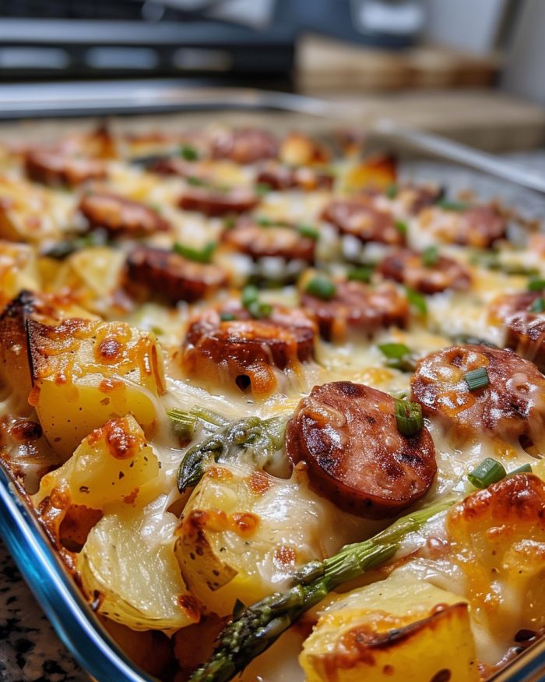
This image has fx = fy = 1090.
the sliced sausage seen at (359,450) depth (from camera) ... 22.9 cm
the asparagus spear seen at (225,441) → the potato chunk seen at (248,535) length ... 2.8 cm
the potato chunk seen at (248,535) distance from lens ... 21.5 cm
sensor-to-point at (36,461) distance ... 24.3 cm
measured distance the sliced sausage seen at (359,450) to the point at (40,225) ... 16.7 cm
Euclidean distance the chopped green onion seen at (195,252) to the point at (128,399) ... 11.7 cm
